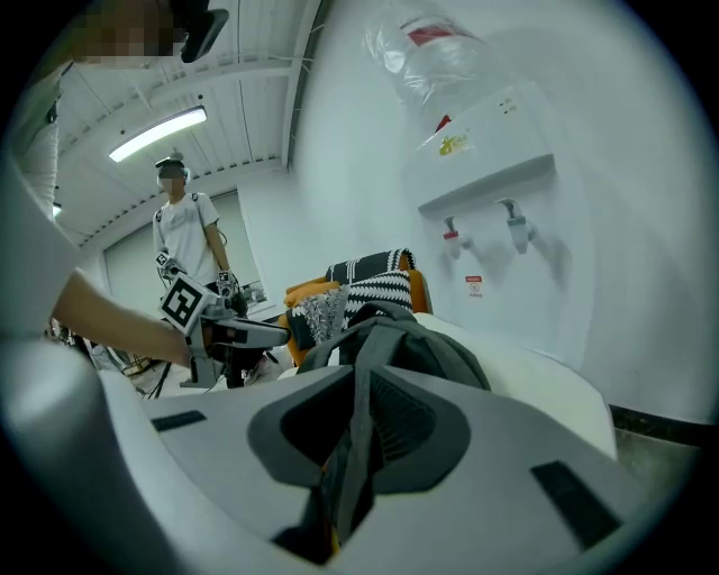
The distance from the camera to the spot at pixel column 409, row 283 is 0.790 metres.
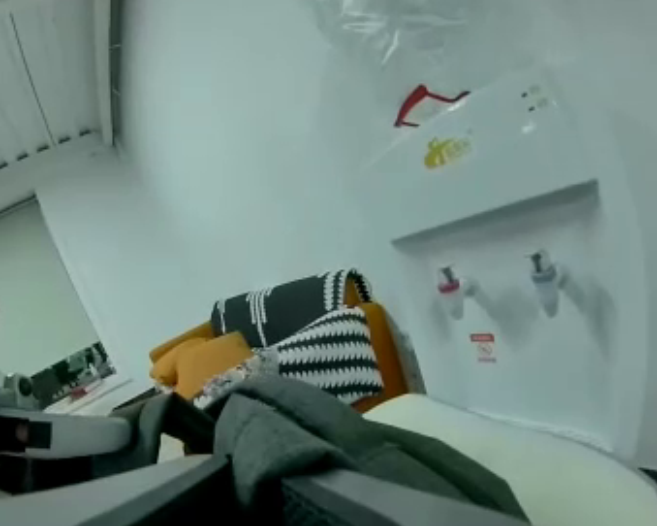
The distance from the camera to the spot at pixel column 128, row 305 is 2.549 metres.
